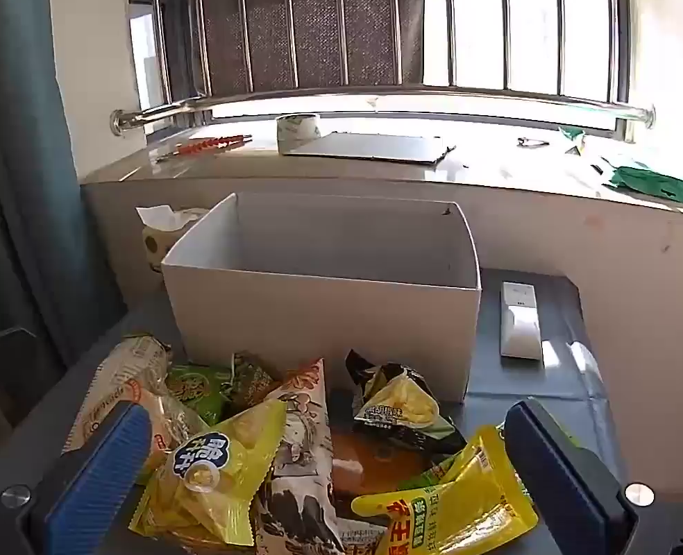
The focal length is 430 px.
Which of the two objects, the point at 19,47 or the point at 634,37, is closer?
the point at 19,47

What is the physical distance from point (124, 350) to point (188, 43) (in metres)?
1.002

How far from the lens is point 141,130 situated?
0.958 m

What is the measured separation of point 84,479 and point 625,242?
25.65 inches

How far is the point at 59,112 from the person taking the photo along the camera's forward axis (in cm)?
61.1

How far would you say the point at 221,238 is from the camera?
20.21 inches

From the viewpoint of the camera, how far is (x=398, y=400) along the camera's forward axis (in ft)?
0.959

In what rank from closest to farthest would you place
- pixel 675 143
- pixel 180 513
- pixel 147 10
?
pixel 180 513
pixel 675 143
pixel 147 10

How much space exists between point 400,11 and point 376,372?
0.850 meters

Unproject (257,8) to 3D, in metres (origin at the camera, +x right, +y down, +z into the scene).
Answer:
(-0.203, -0.673, 0.901)

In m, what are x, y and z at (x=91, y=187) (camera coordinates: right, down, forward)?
(-0.485, -0.177, 0.718)

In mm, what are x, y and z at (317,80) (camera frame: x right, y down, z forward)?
(-55, -482, 966)

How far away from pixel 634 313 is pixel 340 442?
1.730 ft

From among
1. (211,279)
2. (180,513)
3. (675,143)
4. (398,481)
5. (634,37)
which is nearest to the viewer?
(180,513)

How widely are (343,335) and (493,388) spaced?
0.156 meters

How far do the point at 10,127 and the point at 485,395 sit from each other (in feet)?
2.632

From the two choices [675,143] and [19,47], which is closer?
[19,47]

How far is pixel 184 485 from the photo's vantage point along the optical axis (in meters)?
0.209

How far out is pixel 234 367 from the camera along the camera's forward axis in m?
0.377

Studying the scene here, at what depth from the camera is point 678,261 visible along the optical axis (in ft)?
1.646

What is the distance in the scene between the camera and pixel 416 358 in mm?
356

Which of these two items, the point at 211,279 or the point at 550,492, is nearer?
the point at 550,492

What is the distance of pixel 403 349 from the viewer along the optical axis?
355 mm
